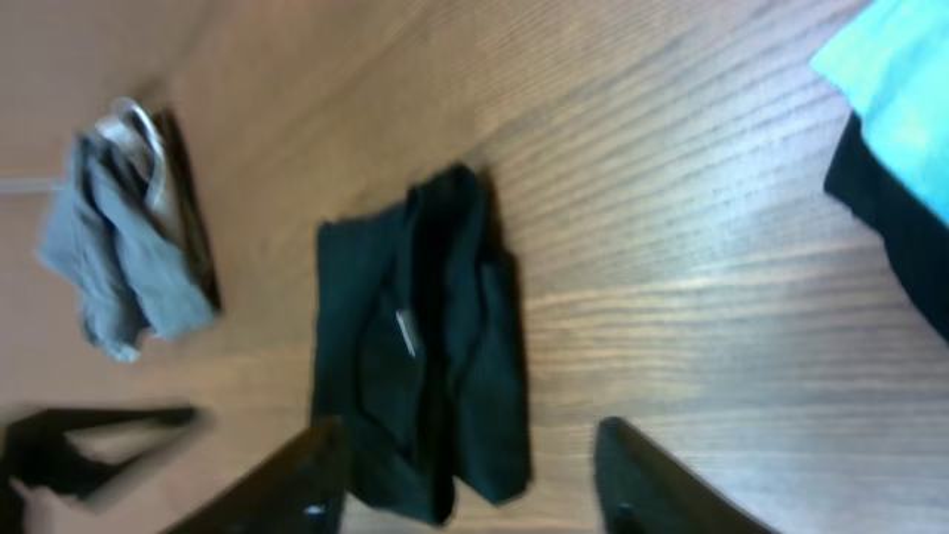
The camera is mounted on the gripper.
Input: Which way and how far, horizontally and vertically, to line the fingers up with the light-blue garment at 881,60? Give it in centimetres. Round it.
Output: right: 17 cm, up: 7 cm
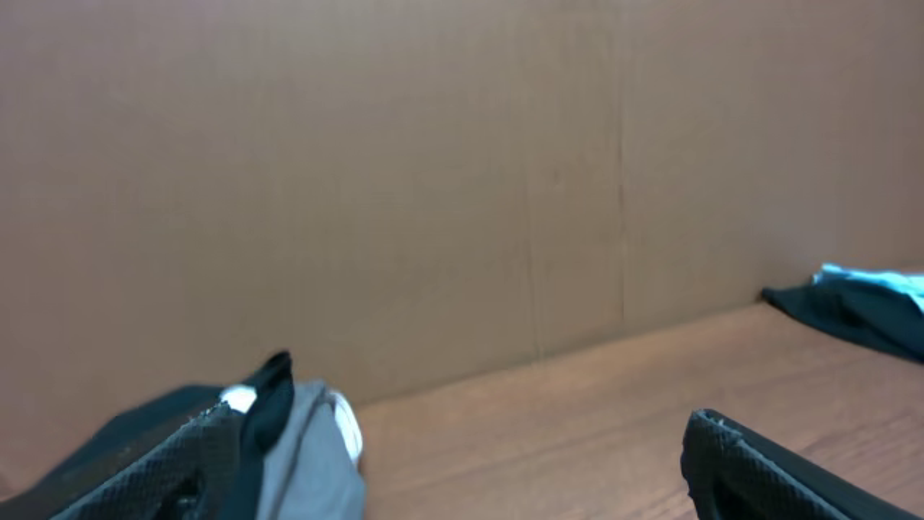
Input: Which way and how far, horizontally and vertically, to line the fingers up with the fabric at 312,481? Give it in centimetres. Round it.
Output: left: 13 cm, down: 28 cm
